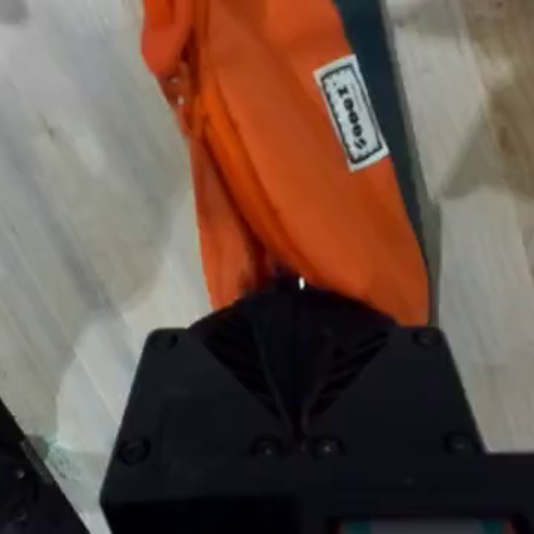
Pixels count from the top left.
Can you estimate how long the small white label is? Report lengths in metres.
Answer: The estimate for the length of the small white label is 0.040 m.
